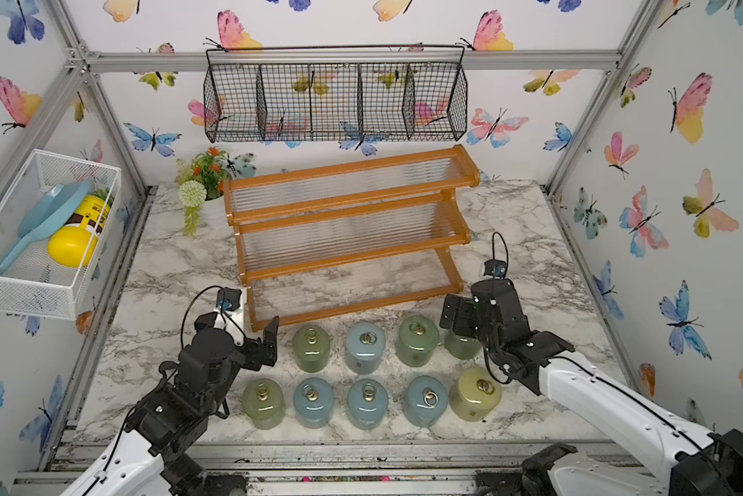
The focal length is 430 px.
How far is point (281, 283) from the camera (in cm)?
103.8
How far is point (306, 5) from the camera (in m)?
0.890
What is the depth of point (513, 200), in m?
1.216
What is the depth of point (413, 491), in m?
0.768
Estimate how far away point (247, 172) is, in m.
1.234
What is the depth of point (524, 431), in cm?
82.7
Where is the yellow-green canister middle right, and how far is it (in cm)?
(479, 389), 78.7 cm
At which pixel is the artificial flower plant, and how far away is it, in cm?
(211, 167), 105.8 cm
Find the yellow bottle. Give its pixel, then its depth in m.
(74, 245), 0.712 m
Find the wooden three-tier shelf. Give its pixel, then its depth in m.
(375, 233), 0.944 m
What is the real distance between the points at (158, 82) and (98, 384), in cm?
68.0
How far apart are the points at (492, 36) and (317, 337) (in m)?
0.743
